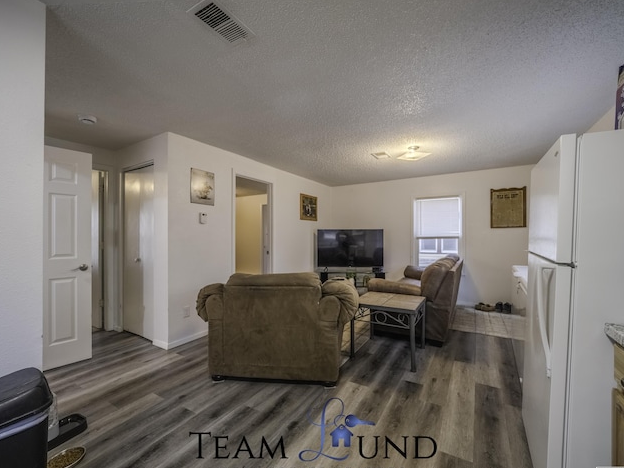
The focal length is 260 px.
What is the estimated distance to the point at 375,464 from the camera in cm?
141

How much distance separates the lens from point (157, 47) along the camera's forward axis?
156cm

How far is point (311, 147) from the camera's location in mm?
3369

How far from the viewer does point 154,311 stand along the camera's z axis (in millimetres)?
3015

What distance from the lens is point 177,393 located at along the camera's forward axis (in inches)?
81.0

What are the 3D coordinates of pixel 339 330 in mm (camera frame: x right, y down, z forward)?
(227, 797, 2167)

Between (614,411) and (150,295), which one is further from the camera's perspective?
(150,295)

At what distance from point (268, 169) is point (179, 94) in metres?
2.21

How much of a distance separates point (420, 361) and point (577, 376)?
1695 millimetres

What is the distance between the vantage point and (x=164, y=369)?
244 centimetres

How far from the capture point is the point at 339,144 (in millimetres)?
3248

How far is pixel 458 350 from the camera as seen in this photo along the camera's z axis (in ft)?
9.24

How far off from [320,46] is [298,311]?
5.92 feet

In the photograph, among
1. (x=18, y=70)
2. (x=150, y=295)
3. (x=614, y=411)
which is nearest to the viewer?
(x=614, y=411)

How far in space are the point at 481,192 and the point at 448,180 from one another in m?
0.57

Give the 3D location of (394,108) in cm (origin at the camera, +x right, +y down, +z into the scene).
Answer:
(72, -110, 231)

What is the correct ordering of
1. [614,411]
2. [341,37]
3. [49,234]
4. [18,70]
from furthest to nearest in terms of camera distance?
1. [49,234]
2. [341,37]
3. [18,70]
4. [614,411]

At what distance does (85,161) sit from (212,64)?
193cm

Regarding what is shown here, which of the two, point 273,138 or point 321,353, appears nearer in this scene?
point 321,353

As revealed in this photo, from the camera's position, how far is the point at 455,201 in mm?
4812

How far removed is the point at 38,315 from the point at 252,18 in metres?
1.74

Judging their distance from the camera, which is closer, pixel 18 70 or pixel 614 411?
pixel 614 411

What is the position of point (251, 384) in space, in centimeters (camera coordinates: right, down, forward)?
(-50, 125, 219)
